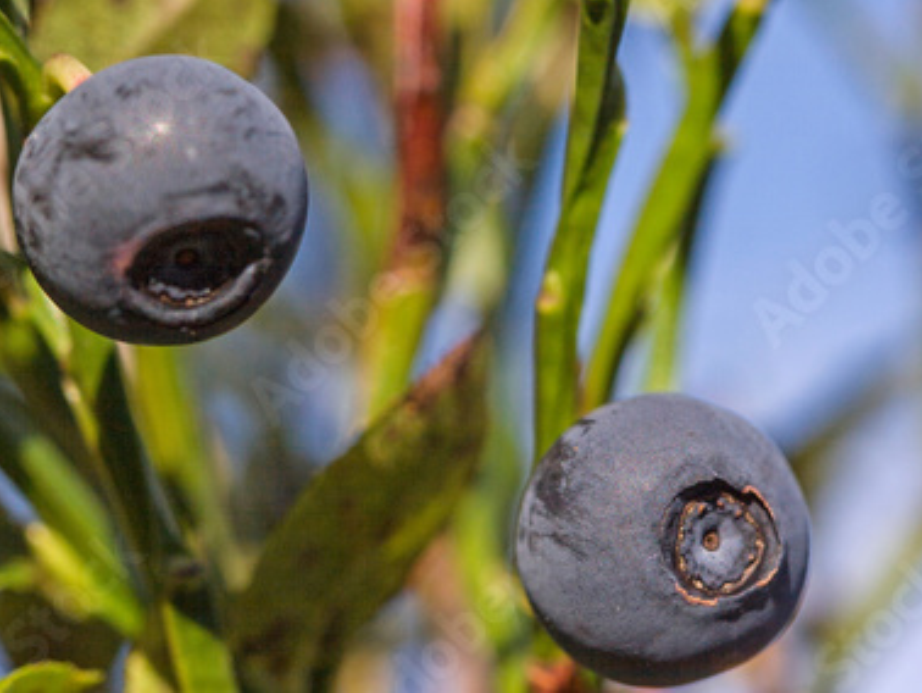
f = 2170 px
Checking: how far is the green leaf near column 362, row 528 from my camera right now?
about 6.8 cm
camera to the blueberry near column 162, row 201 distance pls
about 5.5 cm
